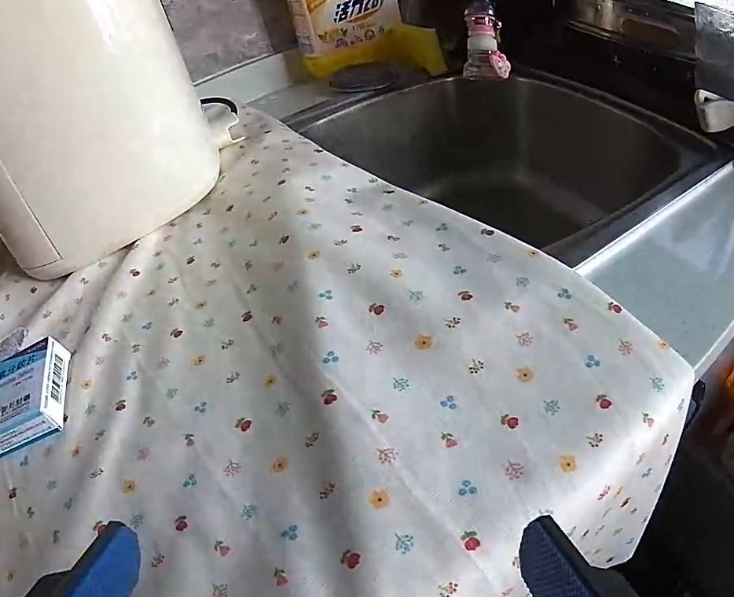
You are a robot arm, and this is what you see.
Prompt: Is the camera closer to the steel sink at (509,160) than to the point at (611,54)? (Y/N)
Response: N.

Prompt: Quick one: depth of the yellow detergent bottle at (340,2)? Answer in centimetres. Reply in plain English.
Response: The camera is separated from the yellow detergent bottle at (340,2) by 52 cm.

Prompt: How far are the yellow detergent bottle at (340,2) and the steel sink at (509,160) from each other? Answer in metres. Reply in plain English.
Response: The segment joining the yellow detergent bottle at (340,2) and the steel sink at (509,160) has a length of 0.29 m.

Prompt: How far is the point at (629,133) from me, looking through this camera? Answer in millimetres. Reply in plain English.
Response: The estimated depth of the point at (629,133) from the camera is 439 mm.

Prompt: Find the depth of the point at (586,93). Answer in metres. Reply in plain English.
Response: The range from the camera to the point at (586,93) is 0.48 m.

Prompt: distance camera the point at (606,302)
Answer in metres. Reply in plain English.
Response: The distance from the camera to the point at (606,302) is 0.23 m.

